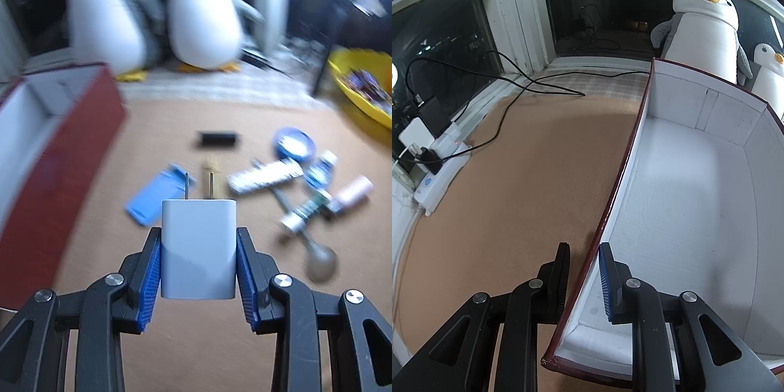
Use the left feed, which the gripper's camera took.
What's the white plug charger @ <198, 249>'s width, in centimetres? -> Maybe 3.0 centimetres.
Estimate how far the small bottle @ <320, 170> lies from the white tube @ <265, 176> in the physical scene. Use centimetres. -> 7.1 centimetres or so.
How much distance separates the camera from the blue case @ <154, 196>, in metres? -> Close to 0.278 metres.
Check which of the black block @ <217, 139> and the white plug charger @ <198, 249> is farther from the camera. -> The black block is further.
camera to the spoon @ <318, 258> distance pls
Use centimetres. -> The depth is 21.7 centimetres.
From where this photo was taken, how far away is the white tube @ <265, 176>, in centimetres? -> 26.7 centimetres.
